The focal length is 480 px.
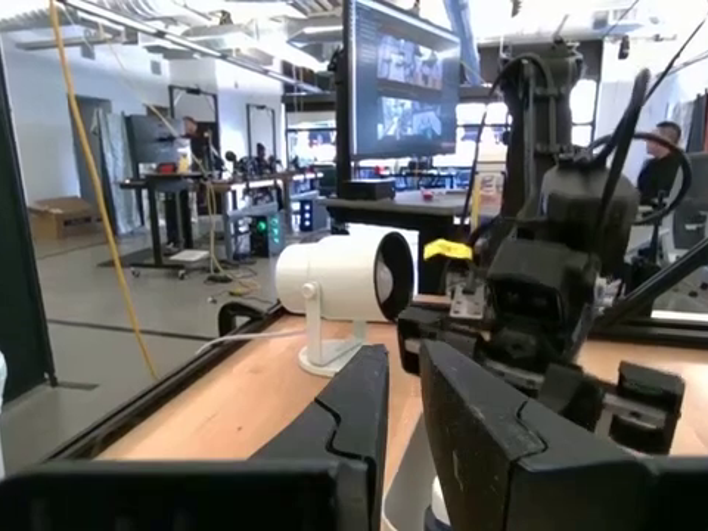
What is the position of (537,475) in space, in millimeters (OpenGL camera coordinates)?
(20, -23, -52)

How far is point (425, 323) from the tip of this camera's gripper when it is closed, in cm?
24.0

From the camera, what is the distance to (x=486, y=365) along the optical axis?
322 mm

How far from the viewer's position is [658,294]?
665 mm

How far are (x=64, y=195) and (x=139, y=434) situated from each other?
5.160m

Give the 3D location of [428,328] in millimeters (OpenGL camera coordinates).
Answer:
(54, -45, -345)

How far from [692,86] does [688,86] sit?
3.4 cm

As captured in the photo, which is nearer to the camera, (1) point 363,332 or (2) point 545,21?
(1) point 363,332

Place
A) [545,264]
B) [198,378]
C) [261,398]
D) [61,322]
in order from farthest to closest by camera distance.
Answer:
[61,322] → [198,378] → [261,398] → [545,264]

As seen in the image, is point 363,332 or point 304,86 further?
point 304,86

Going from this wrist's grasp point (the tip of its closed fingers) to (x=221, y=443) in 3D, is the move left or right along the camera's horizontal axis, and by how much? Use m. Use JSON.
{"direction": "left", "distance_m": 0.136}

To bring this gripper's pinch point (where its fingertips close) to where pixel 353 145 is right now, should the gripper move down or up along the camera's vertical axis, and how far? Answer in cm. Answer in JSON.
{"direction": "up", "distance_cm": 33.4}

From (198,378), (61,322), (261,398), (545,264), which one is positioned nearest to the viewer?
(545,264)

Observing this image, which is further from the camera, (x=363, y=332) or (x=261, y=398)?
(x=363, y=332)

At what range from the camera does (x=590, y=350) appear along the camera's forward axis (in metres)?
0.663

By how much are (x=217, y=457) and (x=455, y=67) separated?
1555 millimetres

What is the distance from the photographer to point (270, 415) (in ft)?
1.651

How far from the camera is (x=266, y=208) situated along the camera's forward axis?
14.552 ft

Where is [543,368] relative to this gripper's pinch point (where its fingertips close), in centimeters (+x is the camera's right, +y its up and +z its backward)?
(11.4, -4.7, -20.1)

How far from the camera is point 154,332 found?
284.7 cm

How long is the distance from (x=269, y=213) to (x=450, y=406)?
447.0 cm

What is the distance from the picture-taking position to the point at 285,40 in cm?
477.3

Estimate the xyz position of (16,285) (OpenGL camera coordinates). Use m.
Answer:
(-1.494, -0.089, -2.100)

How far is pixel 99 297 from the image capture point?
354.2 centimetres

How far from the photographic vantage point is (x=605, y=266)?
331mm

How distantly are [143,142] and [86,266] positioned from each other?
131.1 cm

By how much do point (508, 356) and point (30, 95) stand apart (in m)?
5.398
